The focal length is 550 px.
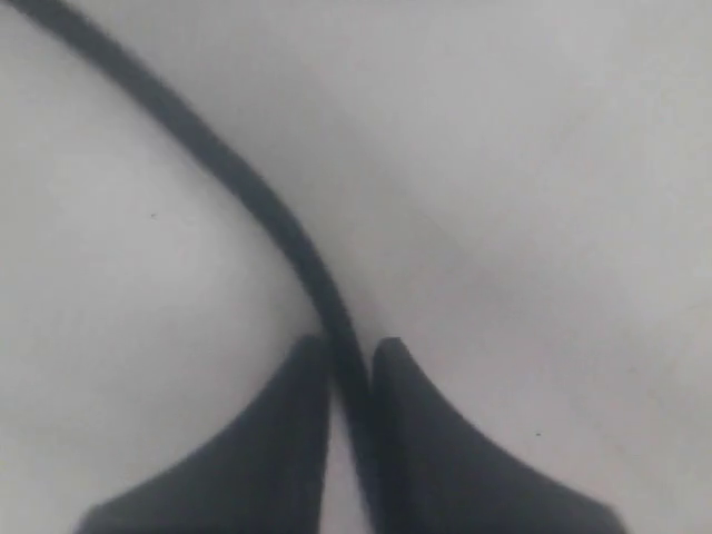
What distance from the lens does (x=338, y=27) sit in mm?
114

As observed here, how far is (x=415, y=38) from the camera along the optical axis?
0.117m

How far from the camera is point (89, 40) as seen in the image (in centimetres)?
10.8

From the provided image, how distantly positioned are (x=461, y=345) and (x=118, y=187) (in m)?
0.082

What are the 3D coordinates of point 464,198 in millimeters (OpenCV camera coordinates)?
(25, -10, 123)

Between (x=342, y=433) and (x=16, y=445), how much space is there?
69 millimetres

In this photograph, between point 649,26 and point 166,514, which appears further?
point 649,26

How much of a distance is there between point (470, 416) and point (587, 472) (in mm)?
35

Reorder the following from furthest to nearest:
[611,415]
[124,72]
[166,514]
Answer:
[611,415], [124,72], [166,514]

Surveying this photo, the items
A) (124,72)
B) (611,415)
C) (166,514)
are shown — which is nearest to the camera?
(166,514)

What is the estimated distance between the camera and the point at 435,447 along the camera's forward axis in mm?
73

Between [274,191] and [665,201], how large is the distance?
91mm

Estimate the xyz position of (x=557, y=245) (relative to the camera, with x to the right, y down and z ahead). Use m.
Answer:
(0.047, 0.001, 0.128)

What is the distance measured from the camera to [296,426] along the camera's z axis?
3.12 inches

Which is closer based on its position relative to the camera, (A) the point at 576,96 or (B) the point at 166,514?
(B) the point at 166,514

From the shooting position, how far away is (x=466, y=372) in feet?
0.424

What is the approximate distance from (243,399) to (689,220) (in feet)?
0.366

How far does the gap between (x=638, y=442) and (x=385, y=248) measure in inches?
3.24

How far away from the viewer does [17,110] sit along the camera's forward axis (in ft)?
0.352

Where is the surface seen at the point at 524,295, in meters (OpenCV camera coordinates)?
(0.040, 0.012, 0.129)

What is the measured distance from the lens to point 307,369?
0.099 m

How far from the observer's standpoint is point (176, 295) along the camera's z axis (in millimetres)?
116

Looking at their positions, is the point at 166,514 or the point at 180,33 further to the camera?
the point at 180,33
